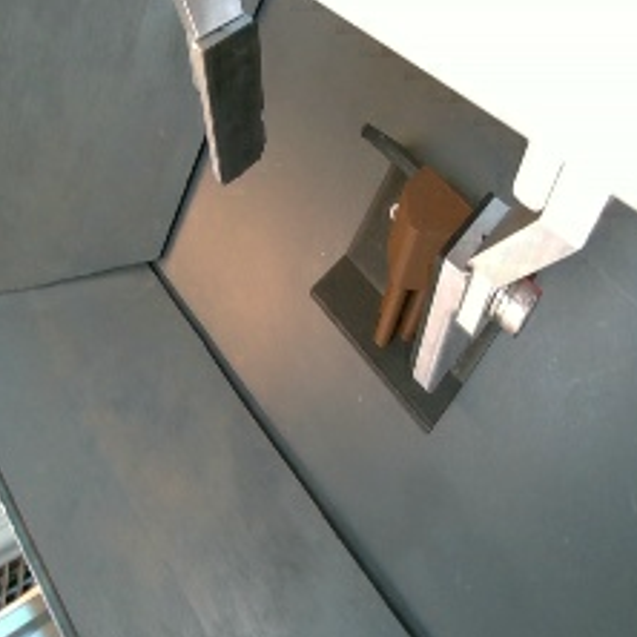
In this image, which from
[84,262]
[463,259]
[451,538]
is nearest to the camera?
[463,259]

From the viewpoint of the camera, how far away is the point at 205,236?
0.446m

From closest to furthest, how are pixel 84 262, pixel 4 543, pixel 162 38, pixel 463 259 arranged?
pixel 463 259 < pixel 162 38 < pixel 84 262 < pixel 4 543

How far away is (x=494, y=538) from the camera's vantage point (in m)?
0.332

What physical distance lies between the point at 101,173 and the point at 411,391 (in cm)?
33.1

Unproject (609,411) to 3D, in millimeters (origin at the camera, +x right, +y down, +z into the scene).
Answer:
(188, 45, 292)

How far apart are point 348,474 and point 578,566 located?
0.174 meters

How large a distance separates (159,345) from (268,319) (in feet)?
0.390

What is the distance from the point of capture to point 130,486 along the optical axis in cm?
39.4

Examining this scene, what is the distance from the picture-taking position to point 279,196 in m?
0.401

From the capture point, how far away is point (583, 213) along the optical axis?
86 mm

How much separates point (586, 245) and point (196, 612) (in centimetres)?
35.5

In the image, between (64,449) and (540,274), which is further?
(64,449)

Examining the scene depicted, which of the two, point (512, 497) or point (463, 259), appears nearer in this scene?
point (463, 259)

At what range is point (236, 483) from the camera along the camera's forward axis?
398mm

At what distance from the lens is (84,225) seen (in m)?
0.447

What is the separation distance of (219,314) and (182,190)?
0.100m

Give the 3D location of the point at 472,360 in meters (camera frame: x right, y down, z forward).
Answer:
(0.110, 0.023, 0.325)

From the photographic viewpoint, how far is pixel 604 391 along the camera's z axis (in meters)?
0.293

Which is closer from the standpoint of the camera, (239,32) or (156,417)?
(239,32)

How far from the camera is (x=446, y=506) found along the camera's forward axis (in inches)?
13.70

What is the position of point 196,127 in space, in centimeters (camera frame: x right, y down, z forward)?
(-11.6, -13.6, 42.3)

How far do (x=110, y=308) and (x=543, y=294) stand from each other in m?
0.400
